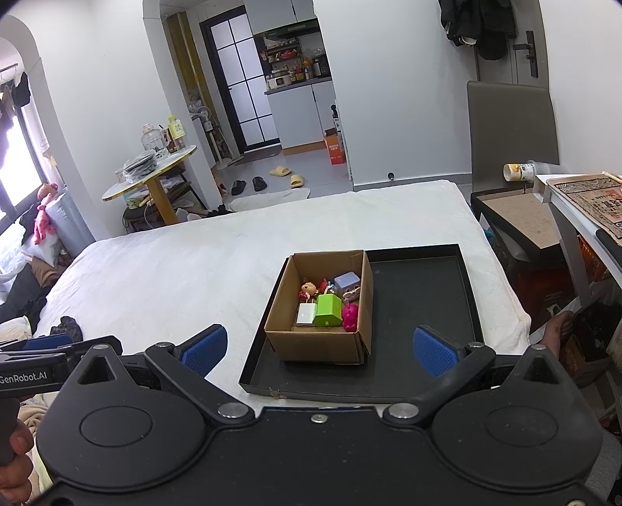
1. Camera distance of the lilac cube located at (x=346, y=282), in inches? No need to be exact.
The camera is 21 inches from the lilac cube located at (x=346, y=282).
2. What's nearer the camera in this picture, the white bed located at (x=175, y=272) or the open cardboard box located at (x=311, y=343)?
That would be the open cardboard box.
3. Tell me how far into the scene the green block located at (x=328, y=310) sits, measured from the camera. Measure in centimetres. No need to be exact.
The depth is 48 centimetres.
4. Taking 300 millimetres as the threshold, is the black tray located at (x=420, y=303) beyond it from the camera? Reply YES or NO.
YES.
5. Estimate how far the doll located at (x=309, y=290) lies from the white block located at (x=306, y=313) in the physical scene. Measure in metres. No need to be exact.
0.05 metres
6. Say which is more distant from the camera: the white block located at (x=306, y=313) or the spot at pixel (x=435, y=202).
The spot at pixel (x=435, y=202) sits farther back.
